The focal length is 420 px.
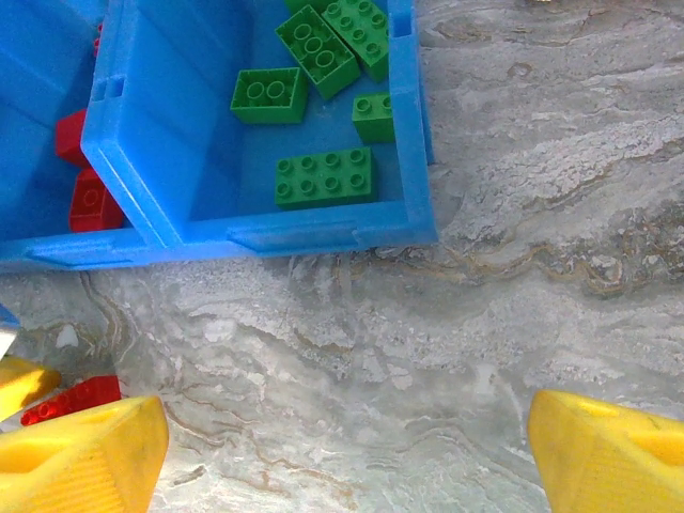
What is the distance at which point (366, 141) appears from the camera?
0.276m

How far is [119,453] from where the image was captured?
2.98 inches

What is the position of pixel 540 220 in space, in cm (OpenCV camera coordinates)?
(11.4, -2.1, 24.1)

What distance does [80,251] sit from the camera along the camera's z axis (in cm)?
25.6

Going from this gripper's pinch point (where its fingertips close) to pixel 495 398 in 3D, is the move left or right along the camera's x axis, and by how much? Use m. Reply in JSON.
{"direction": "right", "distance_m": 0.081}

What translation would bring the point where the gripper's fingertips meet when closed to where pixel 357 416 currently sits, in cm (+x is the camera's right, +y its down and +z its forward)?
(0.7, 5.7, 14.9)

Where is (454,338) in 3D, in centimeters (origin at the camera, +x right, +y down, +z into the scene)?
(6.4, 4.6, 23.8)

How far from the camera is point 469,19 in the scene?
0.942 ft

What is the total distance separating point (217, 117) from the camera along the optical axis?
0.953ft

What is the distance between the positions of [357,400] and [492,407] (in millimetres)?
75

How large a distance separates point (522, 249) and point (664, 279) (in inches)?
2.79

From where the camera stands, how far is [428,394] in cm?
23.5

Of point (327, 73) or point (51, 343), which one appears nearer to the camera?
point (327, 73)

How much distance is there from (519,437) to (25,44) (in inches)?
17.39

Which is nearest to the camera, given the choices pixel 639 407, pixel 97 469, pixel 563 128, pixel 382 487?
pixel 97 469

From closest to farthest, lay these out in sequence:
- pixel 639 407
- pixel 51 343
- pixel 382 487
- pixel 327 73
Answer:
1. pixel 639 407
2. pixel 382 487
3. pixel 327 73
4. pixel 51 343

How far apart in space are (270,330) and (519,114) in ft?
0.687

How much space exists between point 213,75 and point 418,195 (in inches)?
7.51

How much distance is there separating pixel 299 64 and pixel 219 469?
0.889 ft

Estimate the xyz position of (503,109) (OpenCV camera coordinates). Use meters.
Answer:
(0.102, -0.094, 0.264)

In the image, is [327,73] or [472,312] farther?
[327,73]

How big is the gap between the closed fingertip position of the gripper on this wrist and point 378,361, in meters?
0.157

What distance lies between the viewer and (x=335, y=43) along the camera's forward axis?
0.289 metres

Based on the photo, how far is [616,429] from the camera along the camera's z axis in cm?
7.1

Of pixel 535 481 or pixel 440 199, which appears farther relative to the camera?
pixel 440 199

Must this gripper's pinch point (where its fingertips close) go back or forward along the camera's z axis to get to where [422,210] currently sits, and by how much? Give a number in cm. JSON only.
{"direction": "forward", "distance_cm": 10.2}

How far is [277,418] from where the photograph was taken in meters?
0.256
